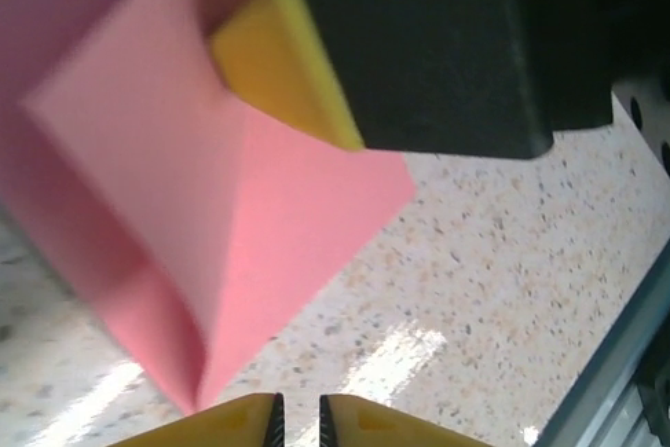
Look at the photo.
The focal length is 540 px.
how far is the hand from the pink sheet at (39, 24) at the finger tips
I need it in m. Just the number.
0.093
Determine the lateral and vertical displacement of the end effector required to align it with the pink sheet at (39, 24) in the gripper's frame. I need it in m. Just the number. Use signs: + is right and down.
-0.054, -0.060
